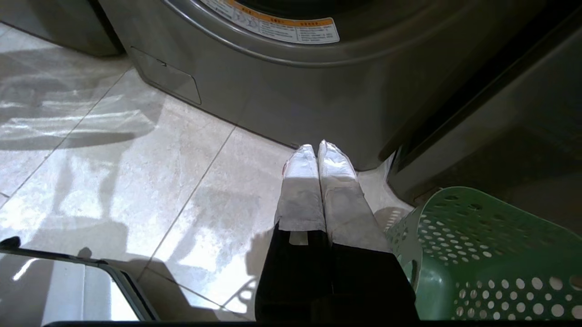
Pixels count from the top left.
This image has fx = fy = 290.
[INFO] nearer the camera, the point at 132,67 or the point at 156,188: the point at 156,188
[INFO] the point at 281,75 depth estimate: 520mm
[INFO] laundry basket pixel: 482,259
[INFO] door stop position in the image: no door stop visible
